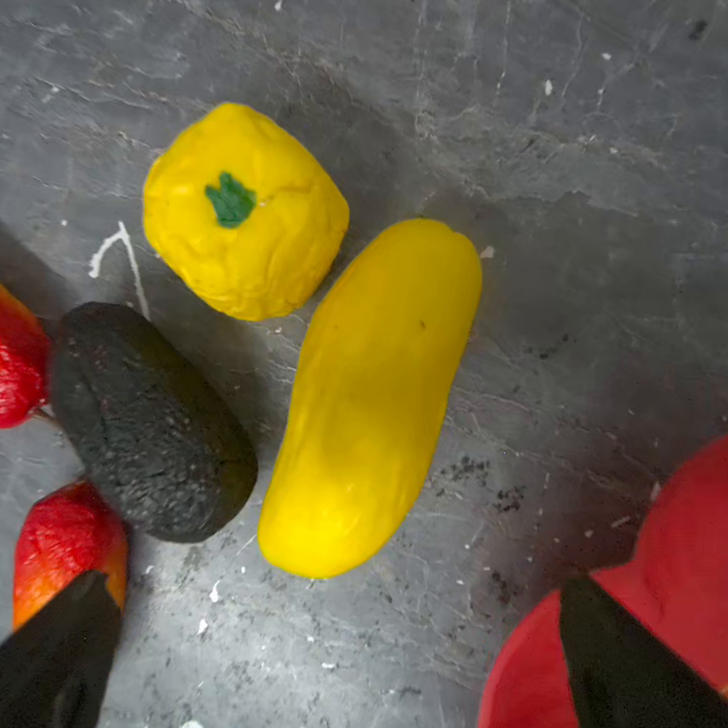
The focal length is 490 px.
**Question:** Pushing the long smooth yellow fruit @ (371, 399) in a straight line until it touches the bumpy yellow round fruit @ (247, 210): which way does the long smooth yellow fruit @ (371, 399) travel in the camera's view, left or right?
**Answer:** left

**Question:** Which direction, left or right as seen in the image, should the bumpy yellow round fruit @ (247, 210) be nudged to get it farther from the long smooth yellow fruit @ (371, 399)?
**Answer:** left

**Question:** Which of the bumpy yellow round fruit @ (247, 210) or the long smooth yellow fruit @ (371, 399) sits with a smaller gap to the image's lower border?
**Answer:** the long smooth yellow fruit

